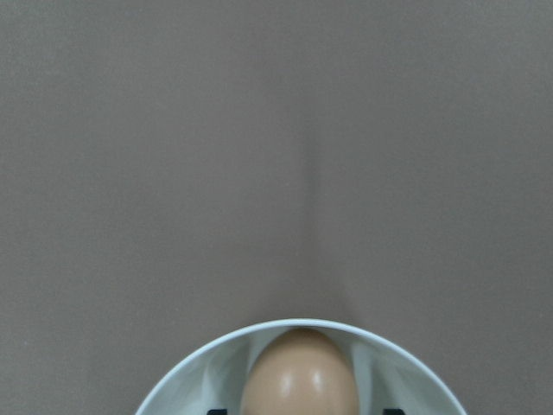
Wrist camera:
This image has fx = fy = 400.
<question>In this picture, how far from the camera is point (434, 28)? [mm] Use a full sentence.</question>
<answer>Point (434, 28) sits 175 mm from the camera.</answer>
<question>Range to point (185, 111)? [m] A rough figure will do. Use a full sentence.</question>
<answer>The depth of point (185, 111) is 0.18 m.</answer>
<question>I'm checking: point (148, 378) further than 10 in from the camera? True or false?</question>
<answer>False.</answer>
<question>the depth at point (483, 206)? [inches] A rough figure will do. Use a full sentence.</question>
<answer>Point (483, 206) appears at a camera distance of 7 in.</answer>
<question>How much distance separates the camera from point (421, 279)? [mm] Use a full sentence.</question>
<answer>The distance from the camera to point (421, 279) is 174 mm.</answer>
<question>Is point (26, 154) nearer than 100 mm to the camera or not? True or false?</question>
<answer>False.</answer>
